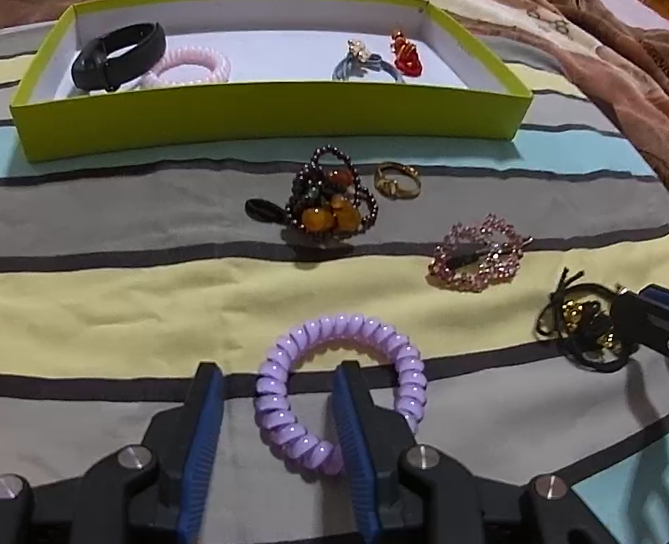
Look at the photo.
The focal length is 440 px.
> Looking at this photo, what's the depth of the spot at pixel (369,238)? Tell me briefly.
Roughly 17.1 centimetres from the viewpoint.
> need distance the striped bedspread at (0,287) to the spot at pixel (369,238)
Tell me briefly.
Close to 14.4 centimetres.
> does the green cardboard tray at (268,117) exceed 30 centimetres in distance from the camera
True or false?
False
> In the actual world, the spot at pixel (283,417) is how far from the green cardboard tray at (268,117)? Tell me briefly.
Roughly 13.5 centimetres.
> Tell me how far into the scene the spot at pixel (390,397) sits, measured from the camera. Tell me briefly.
Around 13.2 centimetres.
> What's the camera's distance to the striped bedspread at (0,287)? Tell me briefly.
Roughly 12.4 centimetres from the viewpoint.
